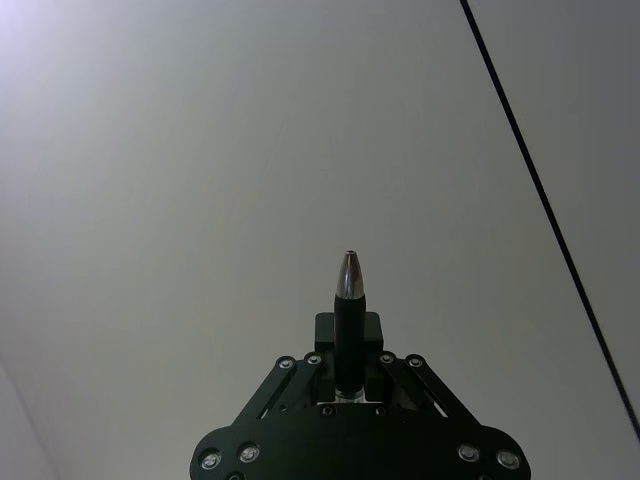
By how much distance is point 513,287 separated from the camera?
30.1cm

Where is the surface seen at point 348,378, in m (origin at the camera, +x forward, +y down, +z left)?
(0.150, 0.053, -0.010)

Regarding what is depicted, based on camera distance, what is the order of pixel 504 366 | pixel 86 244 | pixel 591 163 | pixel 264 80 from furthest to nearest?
pixel 86 244
pixel 264 80
pixel 504 366
pixel 591 163

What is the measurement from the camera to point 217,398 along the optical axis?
0.499m

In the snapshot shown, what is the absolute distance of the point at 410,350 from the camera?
13.98 inches

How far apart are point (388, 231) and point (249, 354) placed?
229 millimetres

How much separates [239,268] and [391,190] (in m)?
0.191

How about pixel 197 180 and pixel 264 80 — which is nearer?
pixel 264 80

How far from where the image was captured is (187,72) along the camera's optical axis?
39.1cm

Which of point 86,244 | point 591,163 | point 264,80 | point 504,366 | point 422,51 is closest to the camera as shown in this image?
point 591,163

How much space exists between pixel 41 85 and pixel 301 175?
396 millimetres

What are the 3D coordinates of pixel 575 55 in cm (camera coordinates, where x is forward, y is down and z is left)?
(24.6, -11.7, -16.0)

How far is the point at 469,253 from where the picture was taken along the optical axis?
12.18 inches

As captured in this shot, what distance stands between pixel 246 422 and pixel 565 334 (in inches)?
10.71

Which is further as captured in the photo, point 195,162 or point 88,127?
point 88,127

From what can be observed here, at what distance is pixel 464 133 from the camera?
11.36 inches

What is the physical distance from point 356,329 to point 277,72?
0.901 ft

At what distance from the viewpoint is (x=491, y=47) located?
266mm

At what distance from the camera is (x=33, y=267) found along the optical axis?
624mm

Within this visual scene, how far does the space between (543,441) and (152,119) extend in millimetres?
486

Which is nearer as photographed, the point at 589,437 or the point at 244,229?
the point at 589,437

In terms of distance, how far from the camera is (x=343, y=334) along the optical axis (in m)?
0.146

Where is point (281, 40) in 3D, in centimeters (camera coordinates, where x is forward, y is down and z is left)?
(33.6, -17.2, 3.5)
